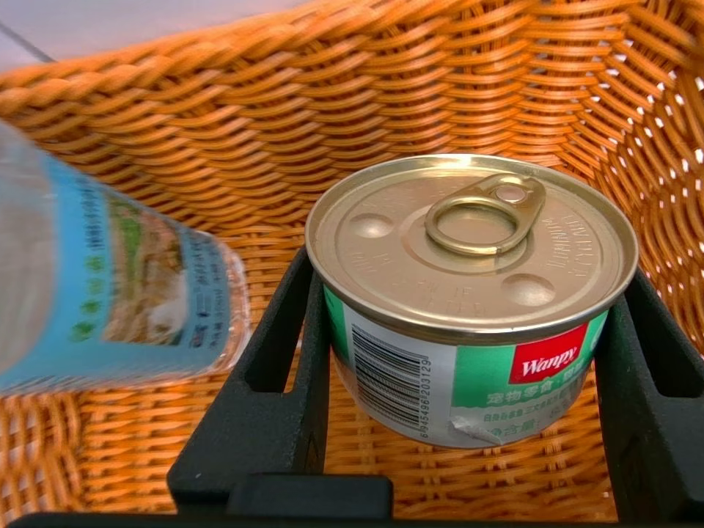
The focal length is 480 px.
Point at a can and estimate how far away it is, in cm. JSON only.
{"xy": [471, 294], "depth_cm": 9.0}
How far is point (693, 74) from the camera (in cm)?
13.7
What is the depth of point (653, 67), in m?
0.148
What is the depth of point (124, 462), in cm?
19.8
